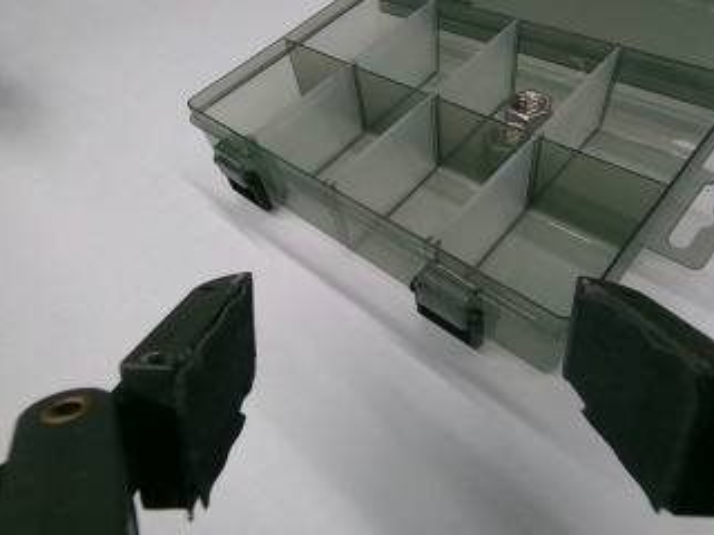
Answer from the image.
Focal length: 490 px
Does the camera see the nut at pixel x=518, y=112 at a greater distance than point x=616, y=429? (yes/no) yes
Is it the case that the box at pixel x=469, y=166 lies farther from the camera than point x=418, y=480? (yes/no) yes
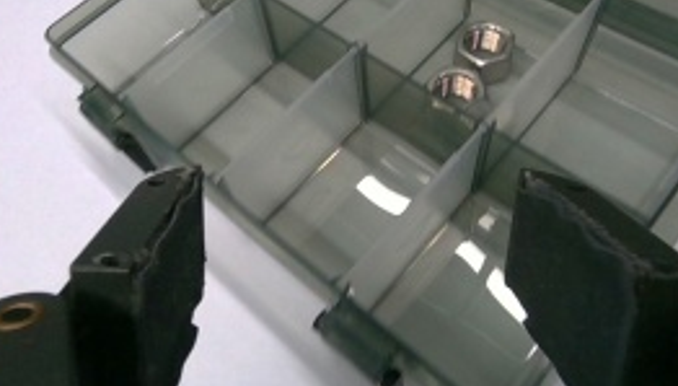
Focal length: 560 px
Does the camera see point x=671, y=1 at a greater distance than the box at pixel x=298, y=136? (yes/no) yes
